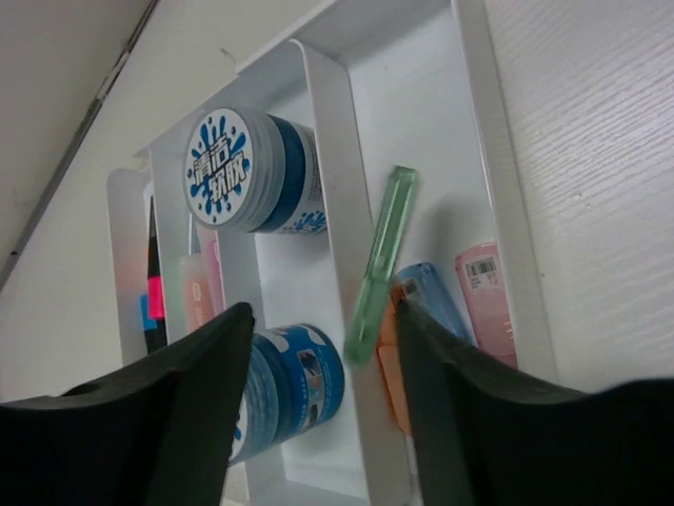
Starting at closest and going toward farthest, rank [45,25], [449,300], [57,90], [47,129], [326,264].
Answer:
[449,300] → [326,264] → [45,25] → [57,90] → [47,129]

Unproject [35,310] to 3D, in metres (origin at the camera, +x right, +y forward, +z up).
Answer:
(-0.471, 0.638, -0.084)

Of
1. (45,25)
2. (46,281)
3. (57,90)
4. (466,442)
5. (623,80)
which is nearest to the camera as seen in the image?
(466,442)

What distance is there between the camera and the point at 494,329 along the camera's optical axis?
0.181 meters

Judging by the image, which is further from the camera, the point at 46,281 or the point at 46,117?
the point at 46,281

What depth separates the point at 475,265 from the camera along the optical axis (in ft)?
0.618

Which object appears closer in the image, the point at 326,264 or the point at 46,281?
the point at 326,264

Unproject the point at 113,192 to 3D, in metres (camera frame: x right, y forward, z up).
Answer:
(-0.208, 0.380, 0.059)

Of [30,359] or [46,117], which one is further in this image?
[30,359]

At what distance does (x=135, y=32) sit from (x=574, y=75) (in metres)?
0.438

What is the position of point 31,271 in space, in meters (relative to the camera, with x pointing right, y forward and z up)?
(-0.485, 0.648, -0.024)

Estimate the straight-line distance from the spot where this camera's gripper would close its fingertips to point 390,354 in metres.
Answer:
0.070

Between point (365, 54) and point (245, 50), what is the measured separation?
0.397 ft

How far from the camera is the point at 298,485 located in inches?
10.67

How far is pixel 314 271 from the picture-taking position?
0.262 m

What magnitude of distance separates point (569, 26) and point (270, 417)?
0.222 meters

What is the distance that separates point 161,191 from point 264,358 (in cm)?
19.2

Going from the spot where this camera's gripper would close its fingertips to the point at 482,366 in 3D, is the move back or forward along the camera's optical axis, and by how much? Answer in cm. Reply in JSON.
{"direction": "back", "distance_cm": 6.4}

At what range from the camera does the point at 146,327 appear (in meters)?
0.373

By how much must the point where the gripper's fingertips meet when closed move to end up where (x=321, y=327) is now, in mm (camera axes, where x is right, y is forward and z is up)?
(-6, 109, -25)

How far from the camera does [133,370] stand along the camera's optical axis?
3.39 inches

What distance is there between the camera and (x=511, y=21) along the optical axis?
18.6cm

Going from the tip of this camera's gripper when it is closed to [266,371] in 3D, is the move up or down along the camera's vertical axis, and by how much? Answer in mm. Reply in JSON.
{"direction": "down", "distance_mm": 39}

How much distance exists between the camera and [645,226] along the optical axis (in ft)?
0.514

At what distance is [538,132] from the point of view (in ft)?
0.590

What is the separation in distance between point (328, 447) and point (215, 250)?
0.146 metres

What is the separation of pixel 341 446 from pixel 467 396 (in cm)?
20.4
